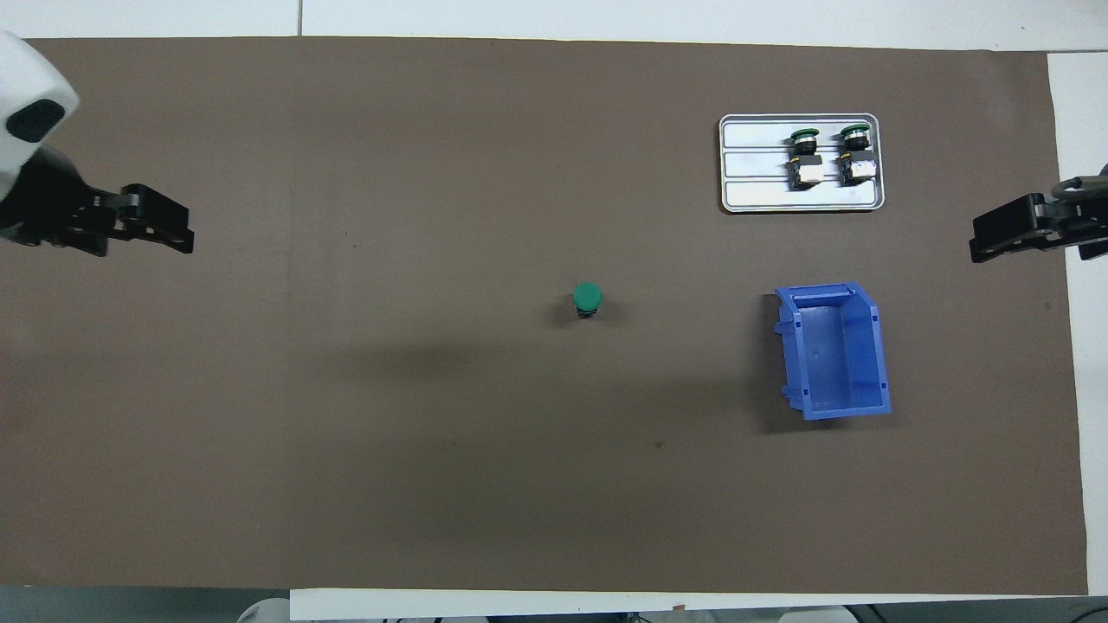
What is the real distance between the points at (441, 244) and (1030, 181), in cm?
87.4
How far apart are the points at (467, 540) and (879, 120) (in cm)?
85.5
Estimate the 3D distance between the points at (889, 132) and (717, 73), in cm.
27.1
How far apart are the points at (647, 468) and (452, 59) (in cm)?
66.3
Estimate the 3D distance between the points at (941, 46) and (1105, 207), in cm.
64.1
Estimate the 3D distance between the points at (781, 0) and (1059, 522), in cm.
85.0
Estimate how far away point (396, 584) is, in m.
0.817
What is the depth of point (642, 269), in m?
0.857
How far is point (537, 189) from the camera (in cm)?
87.2
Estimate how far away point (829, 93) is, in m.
0.886
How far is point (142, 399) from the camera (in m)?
0.839
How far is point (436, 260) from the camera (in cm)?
86.0
